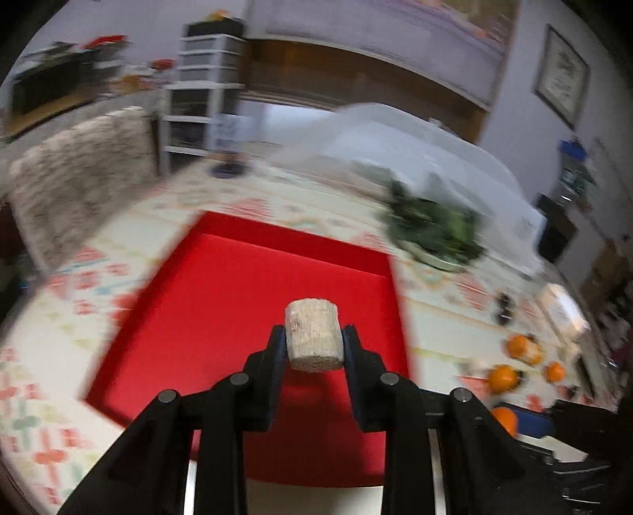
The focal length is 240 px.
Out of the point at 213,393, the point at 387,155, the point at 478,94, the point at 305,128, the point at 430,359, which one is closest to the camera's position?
the point at 213,393

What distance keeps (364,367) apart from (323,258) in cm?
20.0

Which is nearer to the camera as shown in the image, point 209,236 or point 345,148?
point 209,236

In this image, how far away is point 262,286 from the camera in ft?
0.79

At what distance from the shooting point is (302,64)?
3.699ft

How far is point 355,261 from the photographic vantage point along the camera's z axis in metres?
0.28

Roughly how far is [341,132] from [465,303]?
1.290ft

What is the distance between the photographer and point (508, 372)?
0.19 m

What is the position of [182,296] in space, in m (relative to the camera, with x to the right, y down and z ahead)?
(-0.124, 0.027, 0.205)

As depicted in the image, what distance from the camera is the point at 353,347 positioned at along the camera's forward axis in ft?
0.33

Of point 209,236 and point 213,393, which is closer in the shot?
point 213,393

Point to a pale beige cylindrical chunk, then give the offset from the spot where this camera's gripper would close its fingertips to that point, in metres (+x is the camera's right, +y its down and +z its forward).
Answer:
(313,335), offset (0.000, -0.004, -0.021)

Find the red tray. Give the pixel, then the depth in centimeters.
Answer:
(222,301), 21.4 centimeters

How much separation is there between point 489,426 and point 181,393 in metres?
0.18

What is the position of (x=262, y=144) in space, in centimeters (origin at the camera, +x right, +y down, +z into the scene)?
(-14.3, -33.5, 59.0)

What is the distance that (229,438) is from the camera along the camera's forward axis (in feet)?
0.16

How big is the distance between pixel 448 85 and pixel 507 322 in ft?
4.43

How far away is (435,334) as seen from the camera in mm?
249

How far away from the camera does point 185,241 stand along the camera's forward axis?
23.3 cm
